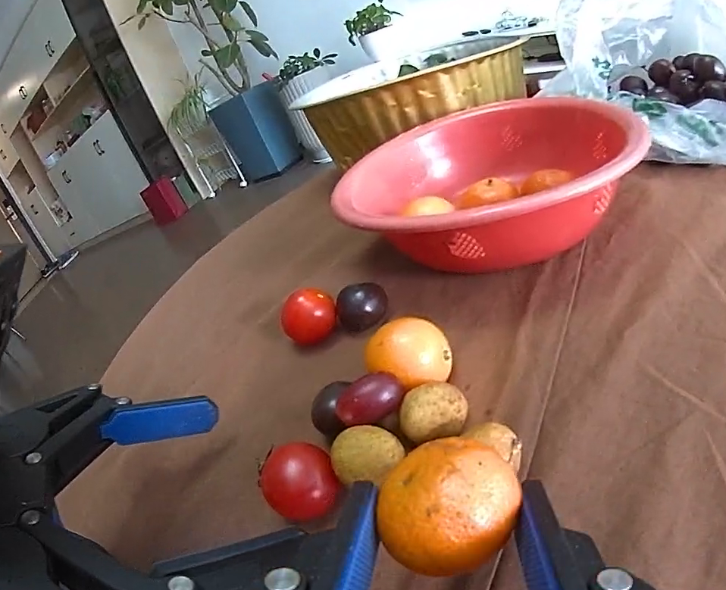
From where the camera sits, does the spot at pixel x=182, y=28 lie nearer than the spot at pixel x=322, y=124? (Y/N)
N.
Say which is nearer to the lens: the spot at pixel x=116, y=191 or the spot at pixel x=433, y=217.
spot at pixel x=433, y=217
Is it the case that the spot at pixel x=260, y=131 lies farther from the camera than the spot at pixel x=634, y=171? (Y/N)
Y.
How distant is the spot at pixel x=634, y=171 from the spot at pixel x=182, y=28? Measure in mm. Digits only.
3074
